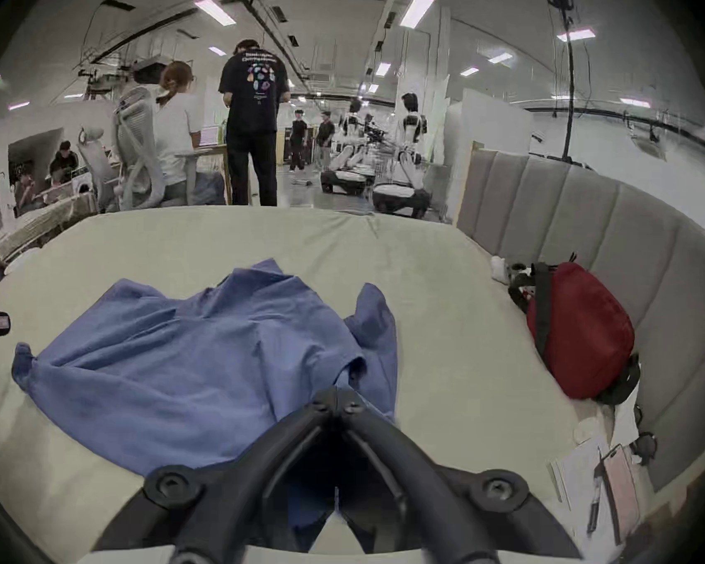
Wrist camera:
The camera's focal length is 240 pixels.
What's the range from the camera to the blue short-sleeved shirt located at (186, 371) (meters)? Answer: 0.225 m
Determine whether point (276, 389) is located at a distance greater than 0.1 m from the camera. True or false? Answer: true
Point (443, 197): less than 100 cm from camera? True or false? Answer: false
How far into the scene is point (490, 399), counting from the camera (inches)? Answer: 10.0 in
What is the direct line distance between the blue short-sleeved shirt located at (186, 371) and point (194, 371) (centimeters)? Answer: 1.2 cm
